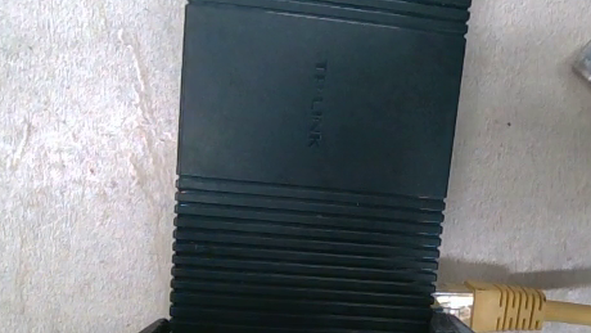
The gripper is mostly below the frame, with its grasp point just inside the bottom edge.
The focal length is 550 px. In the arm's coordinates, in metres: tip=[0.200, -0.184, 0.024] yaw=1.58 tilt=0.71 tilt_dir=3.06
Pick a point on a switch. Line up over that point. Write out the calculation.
Switch: pixel (319, 115)
Spot straight below the gripper: (309, 325)
Gap right in the image ≈ 0.002 m
Gap up in the image ≈ 0.054 m
Image right, in the arm's axes = (cos(yaw), sin(yaw)) = (cos(1.58), sin(1.58)) = (-0.009, 1.000)
Image up, in the arm's axes = (-sin(yaw), cos(yaw)) = (-1.000, -0.009)
Move = gap right × image right + gap up × image up = 0.002 × (-0.009, 1.000) + 0.054 × (-1.000, -0.009) = (-0.054, 0.002) m
New position = tip + move = (0.200, -0.184) + (-0.054, 0.002) = (0.146, -0.182) m
Distance to move = √((-0.054)² + 0.002²) = 0.054 m
Lined up before moving (within 0.02 m)? 0.054 ≥ 0.02, so no
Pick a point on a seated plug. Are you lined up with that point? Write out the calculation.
Seated plug: pixel (499, 307)
Spot straight below the gripper: (309, 325)
Gap right in the image ≈ 0.053 m
Gap up in the image ≈ 0.005 m
Image right, in the arm's axes = (cos(yaw), sin(yaw)) = (cos(1.58), sin(1.58)) = (-0.009, 1.000)
Image up, in the arm's axes = (-sin(yaw), cos(yaw)) = (-1.000, -0.009)
Move = gap right × image right + gap up × image up = 0.053 × (-0.009, 1.000) + 0.005 × (-1.000, -0.009) = (-0.005, 0.053) m
New position = tip + move = (0.200, -0.184) + (-0.005, 0.053) = (0.195, -0.131) m
Distance to move = √((-0.005)² + 0.053²) = 0.053 m
Lined up (within 0.02 m)? 0.053 ≥ 0.02, so no
